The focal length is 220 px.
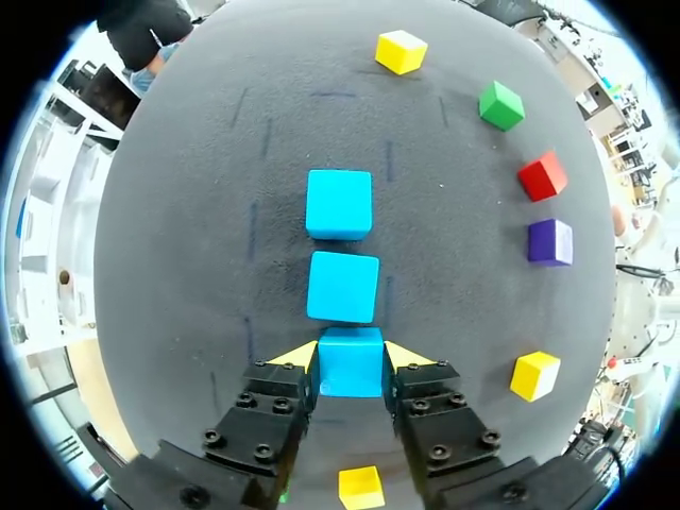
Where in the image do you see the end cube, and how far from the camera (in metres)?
(351, 370), 0.093 metres

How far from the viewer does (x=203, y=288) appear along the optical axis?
4.84 inches

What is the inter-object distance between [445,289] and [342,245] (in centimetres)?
6.9

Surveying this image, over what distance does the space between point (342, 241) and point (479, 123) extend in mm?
155

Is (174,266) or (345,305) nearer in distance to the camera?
(345,305)

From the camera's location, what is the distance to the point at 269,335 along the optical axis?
0.124 meters

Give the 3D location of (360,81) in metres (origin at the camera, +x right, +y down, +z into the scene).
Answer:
(0.008, -0.142, 0.137)

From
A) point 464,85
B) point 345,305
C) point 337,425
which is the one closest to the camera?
point 345,305

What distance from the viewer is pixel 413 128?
13.6cm

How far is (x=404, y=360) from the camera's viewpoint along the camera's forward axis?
81 mm

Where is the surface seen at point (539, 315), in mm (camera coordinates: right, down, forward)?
(159, 46, 134)

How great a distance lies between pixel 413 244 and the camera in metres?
0.131

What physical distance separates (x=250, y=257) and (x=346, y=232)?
6.4 cm

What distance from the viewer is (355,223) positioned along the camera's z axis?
0.327 feet

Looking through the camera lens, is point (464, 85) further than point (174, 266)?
Yes

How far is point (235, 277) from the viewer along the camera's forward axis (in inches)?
4.90

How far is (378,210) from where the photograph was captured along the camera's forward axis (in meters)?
0.131

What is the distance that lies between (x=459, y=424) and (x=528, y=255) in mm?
150
